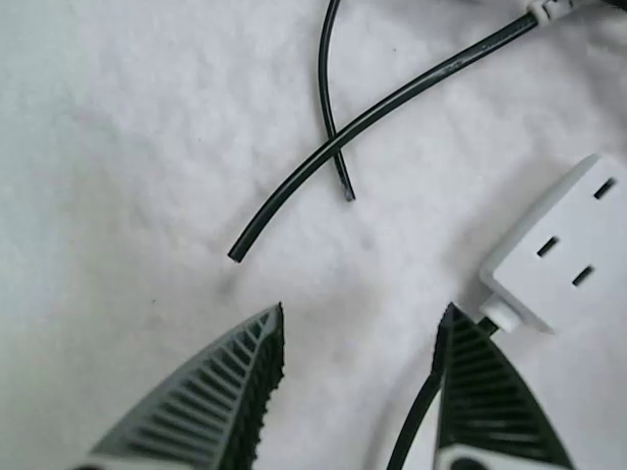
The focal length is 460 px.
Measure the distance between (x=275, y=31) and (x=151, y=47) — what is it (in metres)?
0.051

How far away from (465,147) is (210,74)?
0.323 feet

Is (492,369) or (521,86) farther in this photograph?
(521,86)

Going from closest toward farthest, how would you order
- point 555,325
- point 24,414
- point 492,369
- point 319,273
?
1. point 492,369
2. point 555,325
3. point 319,273
4. point 24,414

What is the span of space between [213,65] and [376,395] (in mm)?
134

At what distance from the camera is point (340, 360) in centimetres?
15.7

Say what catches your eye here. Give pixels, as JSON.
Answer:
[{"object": "cables", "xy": [333, 150]}]

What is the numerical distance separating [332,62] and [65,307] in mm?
139

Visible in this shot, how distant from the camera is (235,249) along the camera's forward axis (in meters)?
0.155

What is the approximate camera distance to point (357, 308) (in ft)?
0.516

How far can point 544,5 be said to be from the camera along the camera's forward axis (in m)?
0.146

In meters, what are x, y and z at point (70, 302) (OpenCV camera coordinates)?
(-0.095, 0.027, 0.181)

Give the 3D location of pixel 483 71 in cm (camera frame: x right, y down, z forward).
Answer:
(5.7, -5.5, 15.5)

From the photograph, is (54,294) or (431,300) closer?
(431,300)

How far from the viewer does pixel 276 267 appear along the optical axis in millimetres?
165

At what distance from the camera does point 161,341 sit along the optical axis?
0.562ft

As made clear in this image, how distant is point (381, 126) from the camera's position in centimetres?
16.1

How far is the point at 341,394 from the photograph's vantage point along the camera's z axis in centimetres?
15.6
